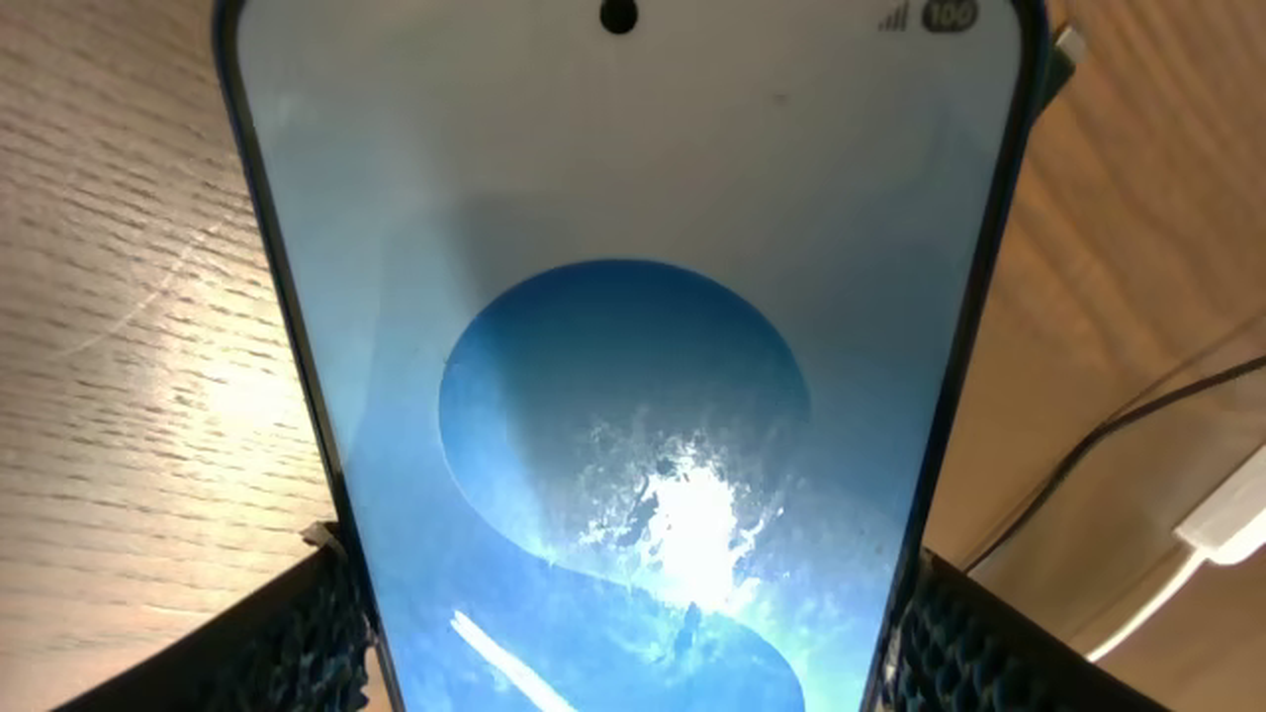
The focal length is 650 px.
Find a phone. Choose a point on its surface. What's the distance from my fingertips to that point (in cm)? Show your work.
Where the fingertips would meet: pixel (631, 583), depth ≈ 9.5 cm
Phone: pixel (630, 210), depth ≈ 6.8 cm
Ahead = object depth - fingertip depth = 6.8 - 9.5 = -2.7 cm
Right of the fingertips ≈ 0.0 cm
Down from the fingertips ≈ -4.9 cm
Straight-line distance = √(ahead² + right² + down²) = √((-2.7)² + 0.0² + (-4.9)²) = 5.6 cm
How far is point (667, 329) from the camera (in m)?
0.073
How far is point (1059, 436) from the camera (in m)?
0.288
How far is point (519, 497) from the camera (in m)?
0.082
